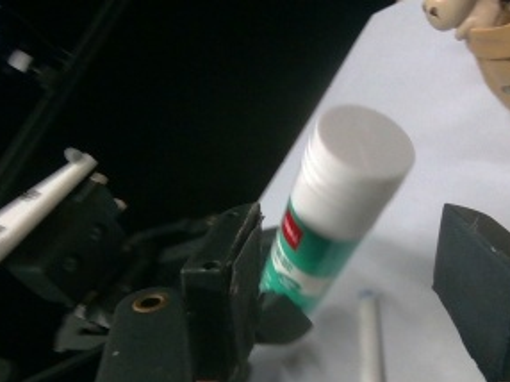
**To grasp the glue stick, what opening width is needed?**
~0.9 inches.

